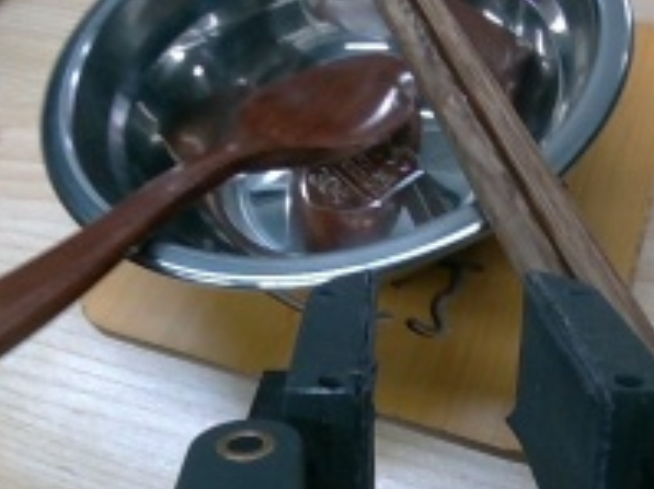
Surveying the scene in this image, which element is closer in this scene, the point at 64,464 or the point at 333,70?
the point at 64,464

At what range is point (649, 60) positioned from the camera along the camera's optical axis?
20.4 centimetres

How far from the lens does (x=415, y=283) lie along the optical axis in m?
0.175

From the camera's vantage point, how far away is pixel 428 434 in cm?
15.7

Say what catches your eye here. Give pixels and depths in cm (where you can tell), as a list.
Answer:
- bamboo coaster (612, 188): 18.1 cm
- dark wooden spoon (231, 139)

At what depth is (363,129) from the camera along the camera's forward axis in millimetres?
187

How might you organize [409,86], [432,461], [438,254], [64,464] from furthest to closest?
1. [409,86]
2. [64,464]
3. [432,461]
4. [438,254]

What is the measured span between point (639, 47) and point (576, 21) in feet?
0.183

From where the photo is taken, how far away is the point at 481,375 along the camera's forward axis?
158 millimetres

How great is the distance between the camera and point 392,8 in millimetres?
166

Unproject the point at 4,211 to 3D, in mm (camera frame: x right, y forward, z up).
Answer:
(-100, 233, 10)

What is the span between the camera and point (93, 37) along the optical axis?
0.618ft

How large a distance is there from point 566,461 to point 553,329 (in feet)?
0.051

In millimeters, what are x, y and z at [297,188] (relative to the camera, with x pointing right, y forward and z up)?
(-7, 196, 15)

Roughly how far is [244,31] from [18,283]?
0.119 m

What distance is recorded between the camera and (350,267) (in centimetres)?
12.9

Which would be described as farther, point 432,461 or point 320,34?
point 320,34
